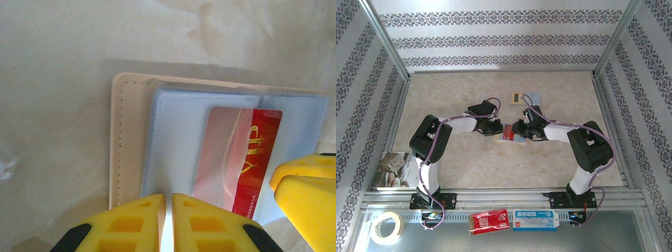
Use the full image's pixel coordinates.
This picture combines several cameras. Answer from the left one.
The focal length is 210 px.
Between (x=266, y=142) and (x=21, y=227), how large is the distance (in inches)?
4.94

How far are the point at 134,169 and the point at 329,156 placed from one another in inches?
4.60

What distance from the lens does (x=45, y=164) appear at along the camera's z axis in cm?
7.3

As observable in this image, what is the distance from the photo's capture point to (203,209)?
0.074m

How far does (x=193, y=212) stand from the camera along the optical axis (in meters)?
0.071

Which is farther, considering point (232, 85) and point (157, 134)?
point (232, 85)

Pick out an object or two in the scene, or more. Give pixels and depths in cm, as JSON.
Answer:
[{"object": "card", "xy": [247, 157], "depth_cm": 11.7}]

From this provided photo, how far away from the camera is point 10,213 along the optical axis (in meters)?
0.070

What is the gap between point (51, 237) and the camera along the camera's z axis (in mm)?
79

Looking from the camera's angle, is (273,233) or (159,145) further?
(273,233)

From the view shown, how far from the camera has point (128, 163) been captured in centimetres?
8.5

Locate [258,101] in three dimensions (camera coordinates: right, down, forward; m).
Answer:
(0.052, -0.014, 0.114)

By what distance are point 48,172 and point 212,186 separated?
76 millimetres

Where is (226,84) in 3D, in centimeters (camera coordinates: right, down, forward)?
(3.3, -2.3, 11.1)

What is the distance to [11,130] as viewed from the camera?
66 millimetres

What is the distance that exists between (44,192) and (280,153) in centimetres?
13.4

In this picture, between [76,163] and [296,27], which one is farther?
[296,27]

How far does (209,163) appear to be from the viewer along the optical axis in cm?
10.3
